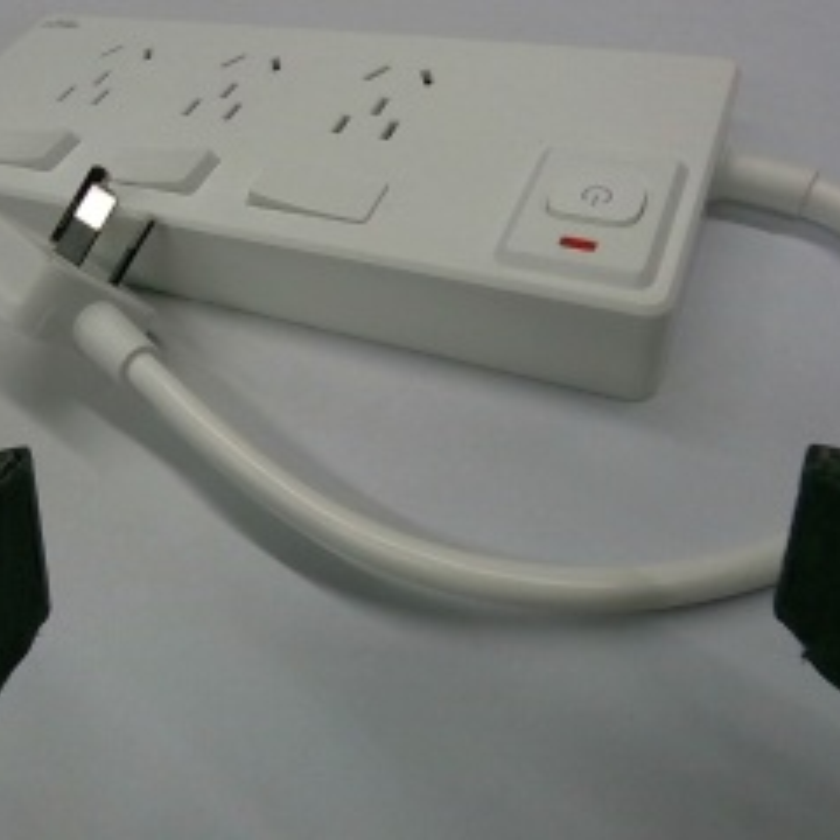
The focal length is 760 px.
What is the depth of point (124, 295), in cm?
16.5
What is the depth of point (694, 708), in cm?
11.5
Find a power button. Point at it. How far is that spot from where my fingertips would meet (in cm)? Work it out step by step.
Where the fingertips would meet: pixel (398, 463), depth ≈ 11.2 cm
Power button: pixel (600, 197), depth ≈ 14.9 cm
Ahead = object depth − fingertip depth = 14.9 − 11.2 = 3.7 cm
Right of the fingertips ≈ 4.3 cm
Down from the fingertips ≈ -5.0 cm
Straight-line distance = √(ahead² + right² + down²) = √(3.7² + 4.3² + (-5.0)²) = 7.6 cm
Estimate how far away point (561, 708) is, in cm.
11.8
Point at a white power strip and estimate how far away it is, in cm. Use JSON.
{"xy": [425, 194], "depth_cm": 16.2}
